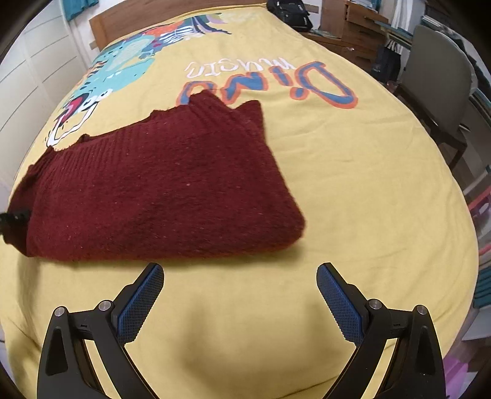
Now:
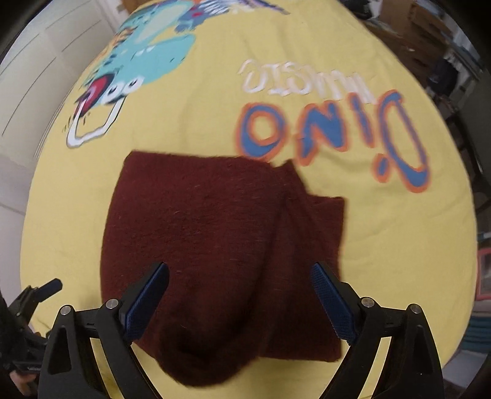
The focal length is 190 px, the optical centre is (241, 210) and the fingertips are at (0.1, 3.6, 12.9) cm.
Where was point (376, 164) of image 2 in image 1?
[292, 91]
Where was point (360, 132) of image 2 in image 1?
[278, 81]
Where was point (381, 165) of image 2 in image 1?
[297, 91]
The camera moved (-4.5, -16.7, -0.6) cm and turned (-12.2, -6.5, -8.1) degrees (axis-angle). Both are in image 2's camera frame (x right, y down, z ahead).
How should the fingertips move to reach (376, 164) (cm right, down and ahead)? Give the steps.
Same point in image 1: (292, 91)
Lens distortion: too large to triangulate
Depth ≈ 21.4 cm
Right of the camera ≈ 19.0 cm
Down from the camera ≈ -6.5 cm
From the fingertips = (right, down, depth) − fingertips = (19.0, -6.5, 21.4) − (0.1, 3.6, 12.9) = (18.9, -10.1, 8.5) cm
Between the fingers? no
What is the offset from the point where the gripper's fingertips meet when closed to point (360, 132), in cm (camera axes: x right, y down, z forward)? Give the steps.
Same point in image 1: (278, 81)
Lens distortion: too large to triangulate
Depth ≈ 23.5 cm
Right of the camera ≈ 18.4 cm
Down from the camera ≈ -12.0 cm
From the fingertips = (right, down, depth) − fingertips = (18.4, -12.0, 23.5) − (0.1, 3.6, 12.9) = (18.3, -15.6, 10.6) cm
Between the fingers? no
